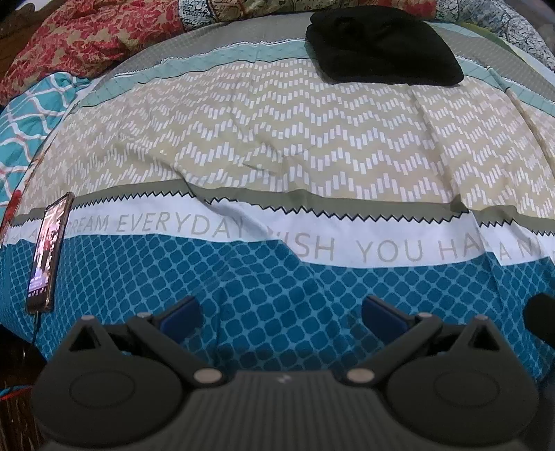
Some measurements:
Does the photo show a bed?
yes
